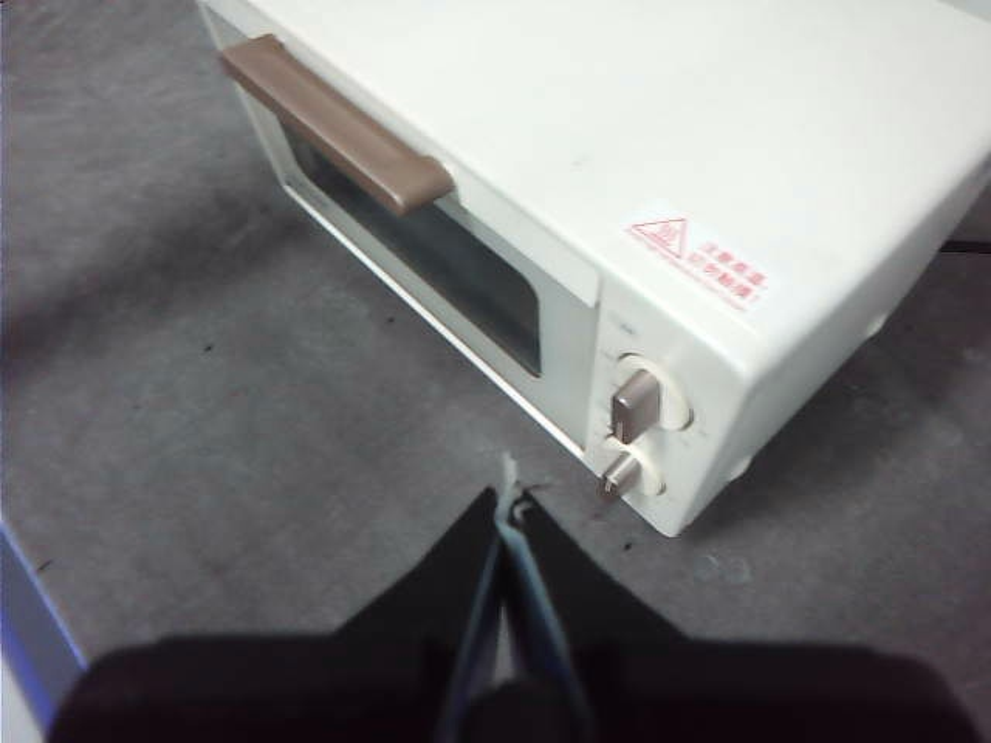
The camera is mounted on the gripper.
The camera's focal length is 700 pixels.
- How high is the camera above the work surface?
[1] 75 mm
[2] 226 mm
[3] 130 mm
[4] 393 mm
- 4
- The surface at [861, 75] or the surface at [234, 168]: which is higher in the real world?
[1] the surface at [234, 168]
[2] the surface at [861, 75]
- 2
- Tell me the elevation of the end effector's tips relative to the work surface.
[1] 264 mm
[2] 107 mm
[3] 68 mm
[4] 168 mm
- 1
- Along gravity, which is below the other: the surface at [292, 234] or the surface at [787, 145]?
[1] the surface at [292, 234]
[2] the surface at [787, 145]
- 1
